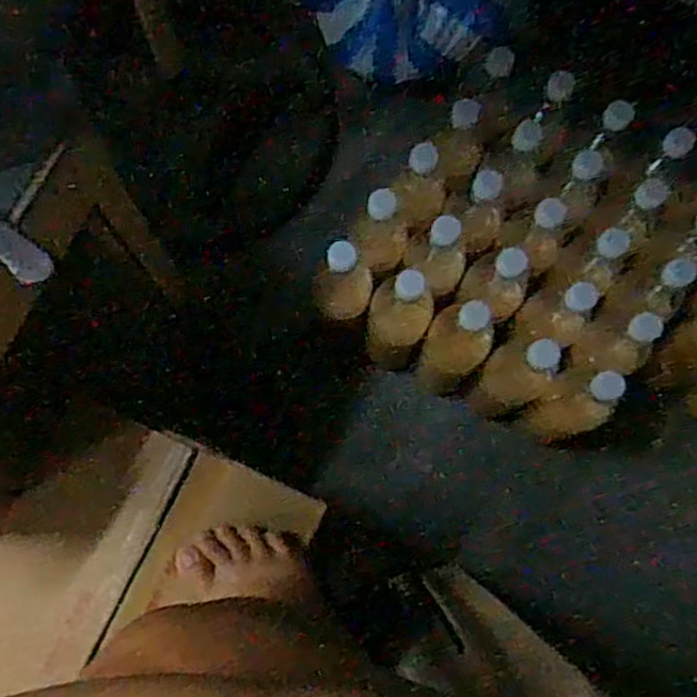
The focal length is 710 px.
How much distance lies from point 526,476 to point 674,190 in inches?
15.53

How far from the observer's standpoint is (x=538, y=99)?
2.930 ft

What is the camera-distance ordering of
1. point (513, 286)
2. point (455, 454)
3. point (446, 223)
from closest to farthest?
point (446, 223), point (513, 286), point (455, 454)

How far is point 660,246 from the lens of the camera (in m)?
0.919

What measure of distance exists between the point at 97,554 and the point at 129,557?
0.110 feet

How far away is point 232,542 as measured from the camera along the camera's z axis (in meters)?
0.673

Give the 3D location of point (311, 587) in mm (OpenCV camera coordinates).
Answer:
(-34, 216, 644)

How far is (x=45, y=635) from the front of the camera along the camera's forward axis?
26.26 inches

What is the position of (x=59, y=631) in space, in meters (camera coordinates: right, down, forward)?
(-0.273, 0.267, 0.667)

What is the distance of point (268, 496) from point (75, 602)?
0.682 feet

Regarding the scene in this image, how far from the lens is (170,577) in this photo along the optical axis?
2.192 feet

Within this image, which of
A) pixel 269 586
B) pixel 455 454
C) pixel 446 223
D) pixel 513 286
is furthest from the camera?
pixel 455 454

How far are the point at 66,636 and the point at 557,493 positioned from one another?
58.6cm

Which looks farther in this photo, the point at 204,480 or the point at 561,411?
the point at 561,411

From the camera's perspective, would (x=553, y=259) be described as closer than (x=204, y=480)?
No

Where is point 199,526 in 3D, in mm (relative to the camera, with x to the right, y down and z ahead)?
(-143, 171, 681)

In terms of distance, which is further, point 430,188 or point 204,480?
point 430,188

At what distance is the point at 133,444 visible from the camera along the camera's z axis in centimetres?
70.7

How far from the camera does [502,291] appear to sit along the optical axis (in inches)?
34.21

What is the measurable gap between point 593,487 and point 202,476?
1.553 feet

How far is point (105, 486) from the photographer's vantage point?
70.3 centimetres

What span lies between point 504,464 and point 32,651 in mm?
585

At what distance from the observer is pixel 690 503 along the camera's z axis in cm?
77.2
